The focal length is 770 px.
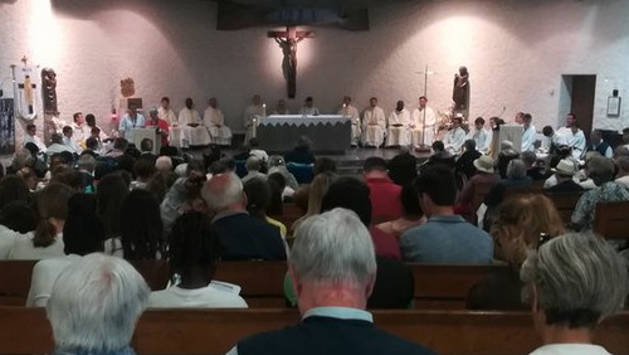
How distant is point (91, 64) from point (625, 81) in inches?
406

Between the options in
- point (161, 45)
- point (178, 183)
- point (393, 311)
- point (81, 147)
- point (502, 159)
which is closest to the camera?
point (393, 311)

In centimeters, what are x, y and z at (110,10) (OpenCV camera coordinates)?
(-420, -342, 1562)

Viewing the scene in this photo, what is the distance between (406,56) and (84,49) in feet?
24.7

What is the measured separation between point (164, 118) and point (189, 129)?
0.73 m

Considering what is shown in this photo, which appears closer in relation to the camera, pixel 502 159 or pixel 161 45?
pixel 502 159

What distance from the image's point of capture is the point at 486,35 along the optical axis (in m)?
17.5

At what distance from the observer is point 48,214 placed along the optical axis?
4.12m

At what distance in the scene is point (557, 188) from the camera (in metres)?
7.68

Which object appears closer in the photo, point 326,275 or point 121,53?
point 326,275

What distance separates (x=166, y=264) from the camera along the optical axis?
3.47 m

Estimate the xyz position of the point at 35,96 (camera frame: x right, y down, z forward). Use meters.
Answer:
(-5.06, -1.48, 13.69)

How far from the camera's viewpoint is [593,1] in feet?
51.3

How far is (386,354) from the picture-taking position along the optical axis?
1.78 meters

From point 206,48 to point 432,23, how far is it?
17.2 feet

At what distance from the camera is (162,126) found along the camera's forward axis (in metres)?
15.4

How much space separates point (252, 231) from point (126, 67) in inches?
506

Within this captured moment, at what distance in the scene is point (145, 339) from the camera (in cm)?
275

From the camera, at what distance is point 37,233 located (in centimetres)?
393

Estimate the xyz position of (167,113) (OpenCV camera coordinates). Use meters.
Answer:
(-3.14, -1.36, 16.32)

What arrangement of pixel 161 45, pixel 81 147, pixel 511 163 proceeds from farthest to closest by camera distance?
pixel 161 45 > pixel 81 147 > pixel 511 163

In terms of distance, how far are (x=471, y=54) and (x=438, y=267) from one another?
14662 mm

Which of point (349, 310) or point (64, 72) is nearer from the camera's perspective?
point (349, 310)
